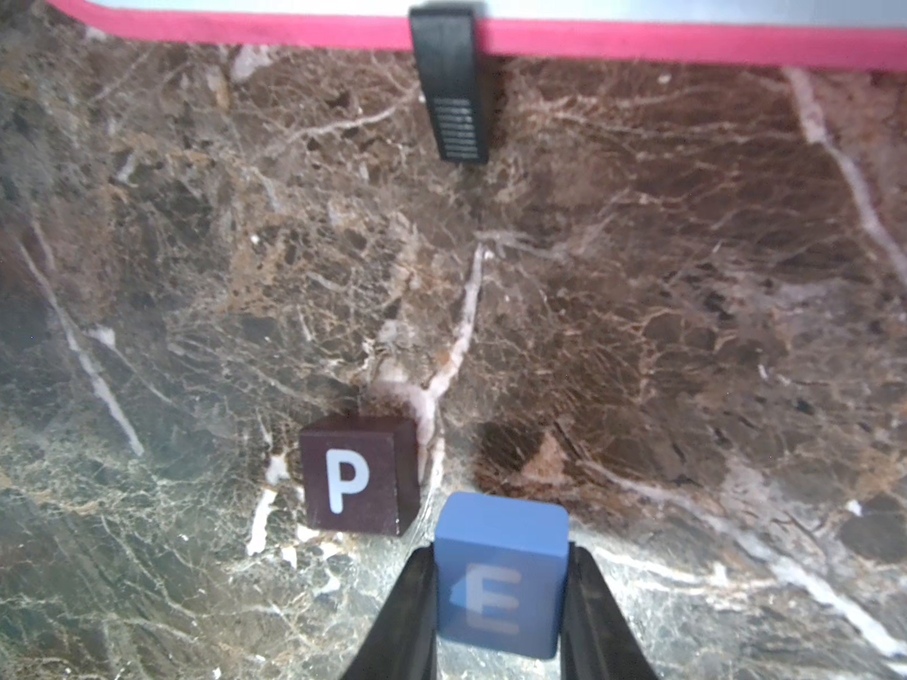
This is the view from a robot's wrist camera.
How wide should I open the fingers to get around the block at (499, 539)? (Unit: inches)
1.1
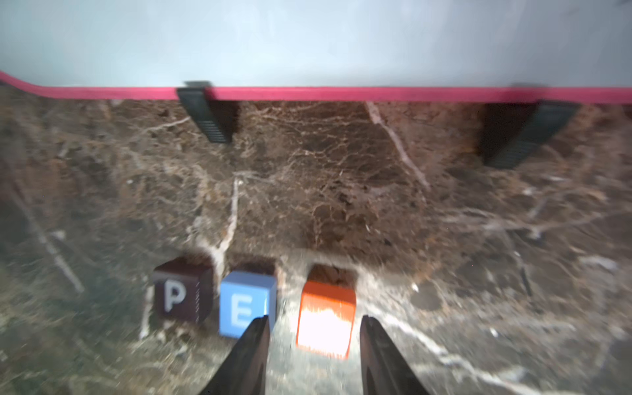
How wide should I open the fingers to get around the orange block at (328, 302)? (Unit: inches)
1.1
